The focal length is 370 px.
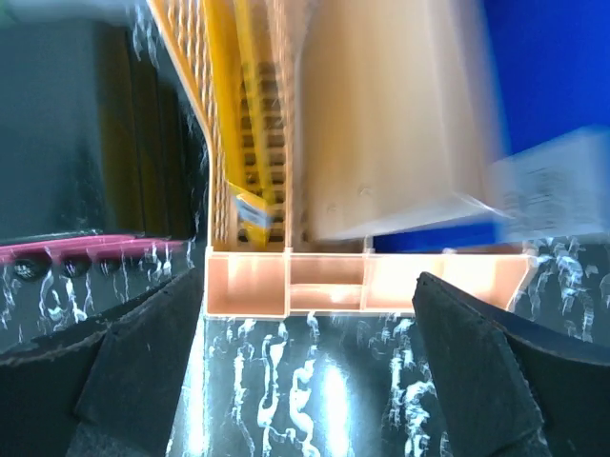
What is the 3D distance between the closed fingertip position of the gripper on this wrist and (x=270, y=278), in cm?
31.1

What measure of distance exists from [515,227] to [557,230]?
29 millimetres

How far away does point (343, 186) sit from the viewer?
1.013ft

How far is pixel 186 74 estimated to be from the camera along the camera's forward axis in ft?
1.001

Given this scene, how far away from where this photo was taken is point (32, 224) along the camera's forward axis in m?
0.286

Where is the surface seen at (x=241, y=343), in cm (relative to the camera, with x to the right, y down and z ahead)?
(-8.2, 13.5, 45.6)

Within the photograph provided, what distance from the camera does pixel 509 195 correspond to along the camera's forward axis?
23.2 centimetres

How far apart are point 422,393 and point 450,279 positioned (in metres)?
0.141

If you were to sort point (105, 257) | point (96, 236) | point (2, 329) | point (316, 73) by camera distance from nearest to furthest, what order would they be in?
point (96, 236) → point (316, 73) → point (105, 257) → point (2, 329)

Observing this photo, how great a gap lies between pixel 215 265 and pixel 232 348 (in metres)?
0.128

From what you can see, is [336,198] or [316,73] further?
[316,73]

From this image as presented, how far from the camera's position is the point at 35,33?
298mm

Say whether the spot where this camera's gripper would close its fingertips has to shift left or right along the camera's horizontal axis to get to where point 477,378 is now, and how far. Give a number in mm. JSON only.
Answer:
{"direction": "right", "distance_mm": 44}

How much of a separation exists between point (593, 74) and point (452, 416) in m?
0.177

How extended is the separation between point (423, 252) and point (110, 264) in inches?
13.65

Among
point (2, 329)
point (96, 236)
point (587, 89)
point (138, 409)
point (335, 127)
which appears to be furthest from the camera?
point (2, 329)

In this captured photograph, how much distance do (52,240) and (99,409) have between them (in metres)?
0.263

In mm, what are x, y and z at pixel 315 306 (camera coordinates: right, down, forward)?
(8, 82, 417)

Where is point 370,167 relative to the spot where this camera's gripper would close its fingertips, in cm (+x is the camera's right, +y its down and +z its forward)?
(4.3, -6.3, 10.2)

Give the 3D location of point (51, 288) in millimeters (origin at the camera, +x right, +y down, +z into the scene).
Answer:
(-325, 71, 468)

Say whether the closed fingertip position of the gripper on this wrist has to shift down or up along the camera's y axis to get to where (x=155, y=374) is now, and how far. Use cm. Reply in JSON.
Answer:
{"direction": "down", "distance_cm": 2.1}

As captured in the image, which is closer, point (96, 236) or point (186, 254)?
point (96, 236)

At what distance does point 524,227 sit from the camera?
0.222 metres

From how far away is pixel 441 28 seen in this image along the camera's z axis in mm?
166

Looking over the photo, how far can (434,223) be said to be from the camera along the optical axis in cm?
20.7

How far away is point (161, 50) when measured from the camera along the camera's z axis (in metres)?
0.489
